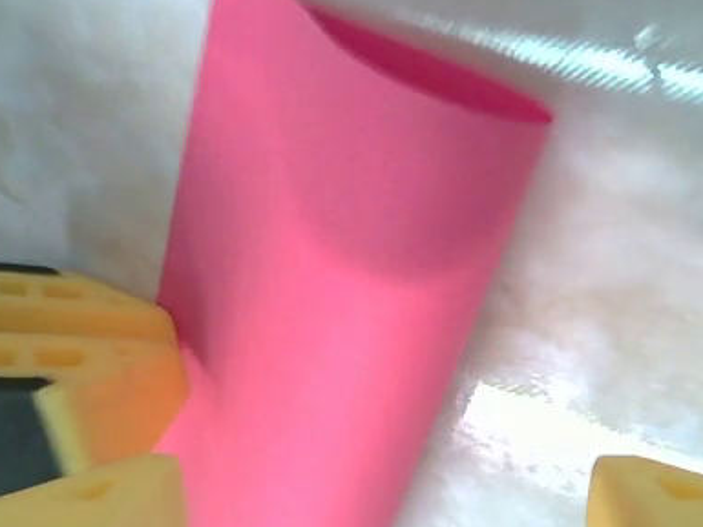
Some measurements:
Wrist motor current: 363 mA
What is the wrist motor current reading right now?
363 mA
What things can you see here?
I can see a curled pink sheet, a pale glossy surface, and yellow-orange gripper parts with some black at the edges.
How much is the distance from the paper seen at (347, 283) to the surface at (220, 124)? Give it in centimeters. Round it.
5 cm
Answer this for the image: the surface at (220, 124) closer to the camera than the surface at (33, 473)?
nope
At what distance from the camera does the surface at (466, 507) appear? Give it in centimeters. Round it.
16 cm
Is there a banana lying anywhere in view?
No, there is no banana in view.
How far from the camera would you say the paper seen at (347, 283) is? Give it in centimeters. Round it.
14 cm
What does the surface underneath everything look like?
It is pale and glossy, with mottled greyish and brownish patches and bright reflections.
